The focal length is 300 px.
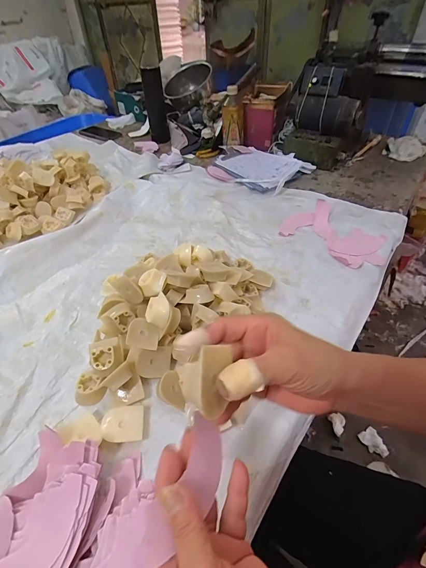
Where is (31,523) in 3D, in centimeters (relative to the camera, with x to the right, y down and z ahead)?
(-17.0, 22.5, 28.3)

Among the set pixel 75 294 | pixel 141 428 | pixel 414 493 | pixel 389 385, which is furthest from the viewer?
pixel 75 294

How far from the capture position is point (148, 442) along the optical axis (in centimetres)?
37.1

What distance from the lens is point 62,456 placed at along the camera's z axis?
31.5 cm

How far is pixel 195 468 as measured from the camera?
0.222 m

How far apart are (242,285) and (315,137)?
0.547 metres

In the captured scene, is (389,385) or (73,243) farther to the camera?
(73,243)

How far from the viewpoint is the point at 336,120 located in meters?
0.787

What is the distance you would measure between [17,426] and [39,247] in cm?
34.1

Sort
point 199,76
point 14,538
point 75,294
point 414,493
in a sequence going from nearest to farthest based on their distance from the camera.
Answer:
point 14,538
point 414,493
point 75,294
point 199,76

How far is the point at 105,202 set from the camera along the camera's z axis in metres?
0.700

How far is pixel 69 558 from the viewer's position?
0.270m

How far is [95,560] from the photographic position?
272mm

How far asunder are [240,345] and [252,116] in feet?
2.727

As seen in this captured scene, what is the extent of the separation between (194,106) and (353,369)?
109.6 centimetres

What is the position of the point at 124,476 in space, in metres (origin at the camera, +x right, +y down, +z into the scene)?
(-0.099, 0.216, 0.337)

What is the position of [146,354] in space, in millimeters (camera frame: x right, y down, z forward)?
(-92, 97, 414)

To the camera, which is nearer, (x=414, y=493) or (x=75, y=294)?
(x=414, y=493)

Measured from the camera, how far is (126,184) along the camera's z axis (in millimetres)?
745

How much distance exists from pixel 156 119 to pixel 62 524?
1.068 metres

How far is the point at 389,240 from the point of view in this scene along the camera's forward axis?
0.613 metres

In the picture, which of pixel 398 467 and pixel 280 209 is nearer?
pixel 398 467

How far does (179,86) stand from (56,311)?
93.1 cm
